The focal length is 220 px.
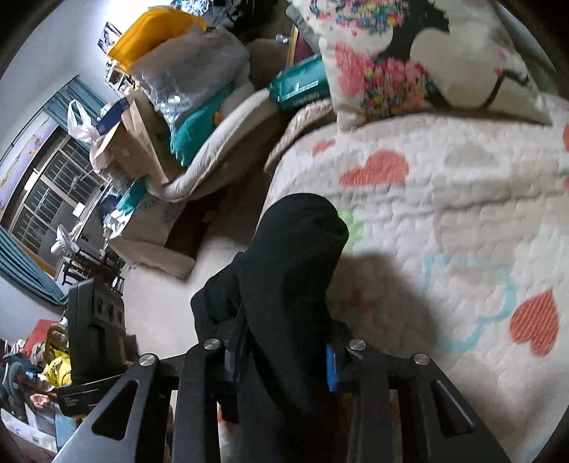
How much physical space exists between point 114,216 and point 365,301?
139.2 cm

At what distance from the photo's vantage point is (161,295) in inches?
47.69

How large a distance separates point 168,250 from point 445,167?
118.9cm

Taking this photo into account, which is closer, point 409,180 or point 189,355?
point 189,355

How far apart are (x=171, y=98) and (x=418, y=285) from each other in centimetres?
72.2

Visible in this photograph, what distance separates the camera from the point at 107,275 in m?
2.233

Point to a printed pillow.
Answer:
[408, 60]

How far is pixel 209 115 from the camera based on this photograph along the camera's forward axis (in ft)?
1.665

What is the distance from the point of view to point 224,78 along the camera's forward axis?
19.81 inches

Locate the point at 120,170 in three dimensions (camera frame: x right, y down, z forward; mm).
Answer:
(-812, -376, 829)

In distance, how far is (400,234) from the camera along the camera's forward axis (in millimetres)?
197

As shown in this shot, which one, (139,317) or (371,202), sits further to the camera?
(139,317)

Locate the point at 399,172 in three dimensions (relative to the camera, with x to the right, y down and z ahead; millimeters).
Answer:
(142, -86, 224)

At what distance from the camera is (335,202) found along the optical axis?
26.3 cm

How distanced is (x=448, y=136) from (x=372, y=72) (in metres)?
0.136

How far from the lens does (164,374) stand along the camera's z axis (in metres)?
0.066

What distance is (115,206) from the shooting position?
1.249m

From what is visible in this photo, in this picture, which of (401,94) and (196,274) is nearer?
(401,94)
